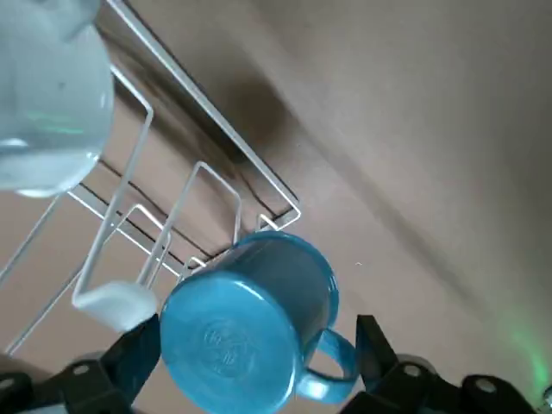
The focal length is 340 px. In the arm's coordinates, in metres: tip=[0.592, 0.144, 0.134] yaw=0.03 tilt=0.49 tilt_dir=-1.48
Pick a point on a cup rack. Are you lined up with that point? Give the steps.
Cup rack: pixel (97, 204)
Where the gripper would land: (259, 320)
Error right in the image ≈ -0.137 m
Error up in the image ≈ -0.019 m (measured parallel to the ground, though from here the point appears above the landing spot)
Image right, in the arm's axes = (cos(yaw), sin(yaw)) = (cos(0.03), sin(0.03)) = (1.000, 0.030)
Image up, in the arm's axes = (-sin(yaw), cos(yaw)) = (-0.030, 1.000)
Move = error right × image right + error up × image up = -0.137 × (1.000, 0.030) + (-0.019) × (-0.030, 1.000) = (-0.136, -0.023) m
New position = tip + move = (0.592, 0.144) + (-0.136, -0.023) = (0.456, 0.121) m
Distance to move = √((-0.136)² + (-0.023)²) = 0.138 m
Lined up (within 0.02 m)? 0.138 ≥ 0.02, so no
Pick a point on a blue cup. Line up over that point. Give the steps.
Blue cup: pixel (246, 323)
Where the gripper would land: (259, 320)
Error right in the image ≈ -0.004 m
Error up in the image ≈ 0.019 m
Image right, in the arm's axes = (cos(yaw), sin(yaw)) = (cos(0.03), sin(0.03)) = (1.000, 0.030)
Image up, in the arm's axes = (-sin(yaw), cos(yaw)) = (-0.030, 1.000)
Move = error right × image right + error up × image up = -0.004 × (1.000, 0.030) + 0.019 × (-0.030, 1.000) = (-0.005, 0.019) m
New position = tip + move = (0.592, 0.144) + (-0.005, 0.019) = (0.587, 0.163) m
Distance to move = √((-0.005)² + 0.019²) = 0.01965 m
Lined up before moving (within 0.02 m)? 0.01965 < 0.02, so yes
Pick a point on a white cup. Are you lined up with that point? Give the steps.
White cup: pixel (56, 79)
Where the gripper would land: (259, 320)
Error right in the image ≈ -0.056 m
Error up in the image ≈ 0.108 m
Image right, in the arm's axes = (cos(yaw), sin(yaw)) = (cos(0.03), sin(0.03)) = (1.000, 0.030)
Image up, in the arm's axes = (-sin(yaw), cos(yaw)) = (-0.030, 1.000)
Move = error right × image right + error up × image up = -0.056 × (1.000, 0.030) + 0.108 × (-0.030, 1.000) = (-0.059, 0.106) m
New position = tip + move = (0.592, 0.144) + (-0.059, 0.106) = (0.533, 0.250) m
Distance to move = √((-0.059)² + 0.106²) = 0.121 m
Lined up (within 0.02 m)? 0.121 ≥ 0.02, so no
